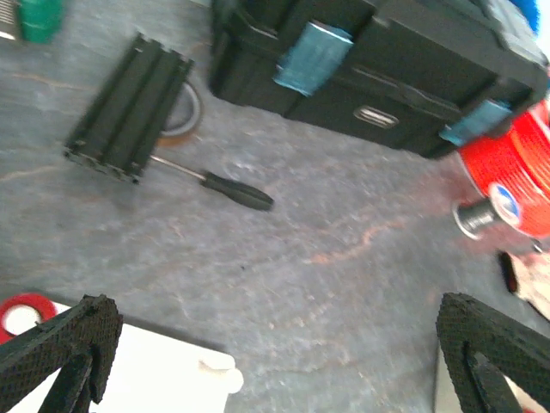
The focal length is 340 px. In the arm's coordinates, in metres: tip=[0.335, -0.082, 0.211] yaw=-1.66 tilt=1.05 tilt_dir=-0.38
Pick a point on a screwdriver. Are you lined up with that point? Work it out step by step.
Screwdriver: at (237, 191)
Spot straight below the gripper: (168, 374)
Offset right in the image ≈ 0.040 m
Offset up in the image ≈ 0.169 m
Image right, in the arm's axes = (cos(yaw), sin(yaw)) = (cos(-1.66), sin(-1.66)) = (-0.089, -0.996)
Image up, in the arm's axes = (-sin(yaw), cos(yaw)) = (0.996, -0.089)
Move = offset right * image right + offset up * image up = 0.040 * (-0.089, -0.996) + 0.169 * (0.996, -0.089) = (0.165, -0.055) m
New position = tip + move = (0.335, -0.082) + (0.165, -0.055) = (0.500, -0.137) m
Distance to move = sqrt(0.165^2 + (-0.055)^2) = 0.174 m
Lined up (within 0.02 m)? 0.174 >= 0.02, so no
